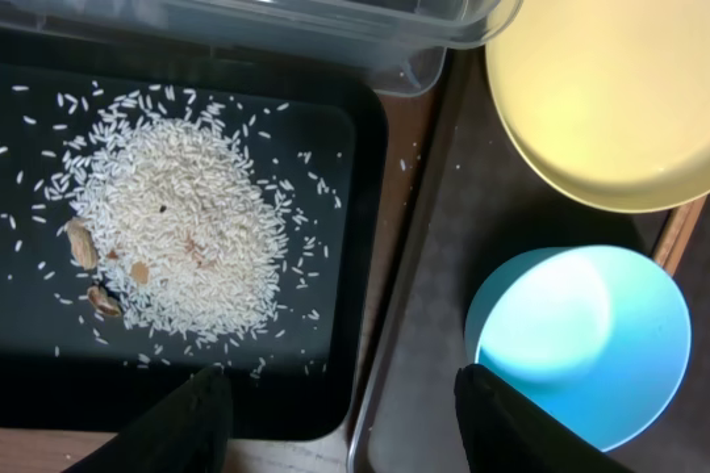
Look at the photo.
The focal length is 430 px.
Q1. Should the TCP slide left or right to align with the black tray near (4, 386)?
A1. Left, as far as I can tell.

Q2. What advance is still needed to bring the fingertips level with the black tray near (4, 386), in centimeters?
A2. I'd say 10.5 cm.

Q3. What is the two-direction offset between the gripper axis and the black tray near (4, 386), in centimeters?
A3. Shift 18.8 cm to the left and 10.8 cm down.

